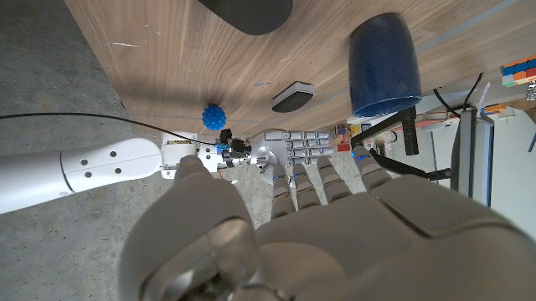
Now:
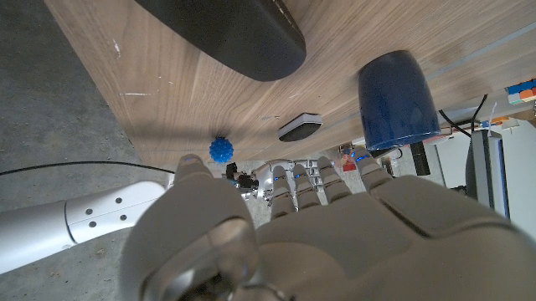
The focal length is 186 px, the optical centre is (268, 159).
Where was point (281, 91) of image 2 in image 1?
[272, 53]
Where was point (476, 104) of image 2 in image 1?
[470, 86]
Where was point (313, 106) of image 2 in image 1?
[306, 74]
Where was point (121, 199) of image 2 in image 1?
[115, 153]
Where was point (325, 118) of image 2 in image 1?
[318, 89]
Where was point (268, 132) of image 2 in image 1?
[262, 102]
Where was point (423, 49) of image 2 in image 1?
[415, 13]
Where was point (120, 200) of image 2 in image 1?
[114, 153]
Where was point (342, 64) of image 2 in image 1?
[333, 25]
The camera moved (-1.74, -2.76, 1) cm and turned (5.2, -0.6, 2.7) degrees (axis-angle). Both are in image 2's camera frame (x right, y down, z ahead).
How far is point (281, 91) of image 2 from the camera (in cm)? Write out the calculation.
Match in image 1: (272, 53)
Lens distortion: small, but non-square pixels can throw off triangulation
Depth: about 29.5 cm
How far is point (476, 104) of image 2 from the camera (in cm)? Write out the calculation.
Match in image 1: (470, 86)
Lens distortion: small, but non-square pixels can throw off triangulation
Depth: about 55.5 cm
